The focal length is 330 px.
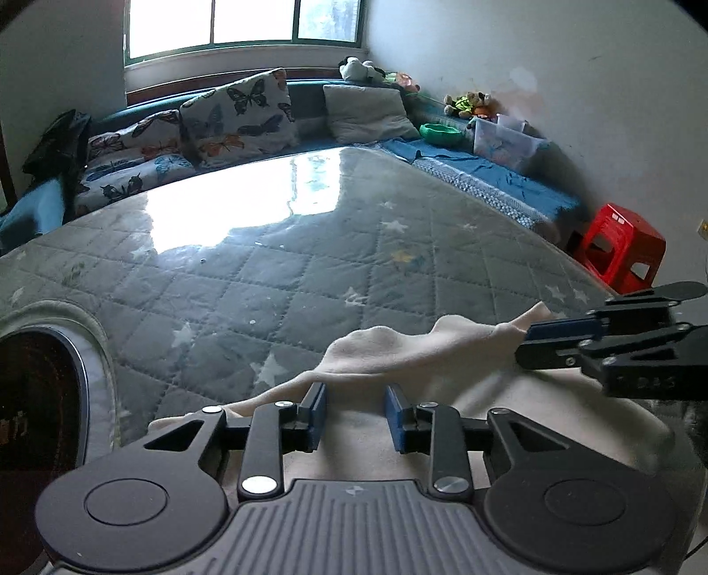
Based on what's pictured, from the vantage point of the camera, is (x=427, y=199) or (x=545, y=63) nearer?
(x=427, y=199)

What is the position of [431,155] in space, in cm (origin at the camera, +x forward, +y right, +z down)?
(159.3, 40.9, -83.1)

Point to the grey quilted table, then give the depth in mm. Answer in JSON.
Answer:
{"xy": [309, 265], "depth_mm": 274}

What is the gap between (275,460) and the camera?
0.232ft

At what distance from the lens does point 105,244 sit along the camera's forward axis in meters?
0.28

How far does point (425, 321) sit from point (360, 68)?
2239mm

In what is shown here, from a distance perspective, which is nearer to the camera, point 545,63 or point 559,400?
point 559,400

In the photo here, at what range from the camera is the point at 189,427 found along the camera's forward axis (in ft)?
0.27

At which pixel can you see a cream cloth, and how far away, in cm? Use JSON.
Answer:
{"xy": [398, 358], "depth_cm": 16.7}

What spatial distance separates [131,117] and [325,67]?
5.623ft

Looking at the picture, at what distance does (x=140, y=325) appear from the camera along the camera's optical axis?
20.7 centimetres

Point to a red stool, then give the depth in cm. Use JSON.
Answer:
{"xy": [619, 252], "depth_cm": 99.7}

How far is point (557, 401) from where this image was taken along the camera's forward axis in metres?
0.16

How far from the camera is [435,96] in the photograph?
6.631 feet

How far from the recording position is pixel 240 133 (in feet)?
4.69

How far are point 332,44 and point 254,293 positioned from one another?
2.96 metres

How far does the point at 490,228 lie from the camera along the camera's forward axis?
36.3 cm

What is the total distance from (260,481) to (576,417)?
181mm

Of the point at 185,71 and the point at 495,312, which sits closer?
the point at 495,312

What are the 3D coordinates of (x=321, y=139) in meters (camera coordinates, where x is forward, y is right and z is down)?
(1.750, -0.197, -1.008)
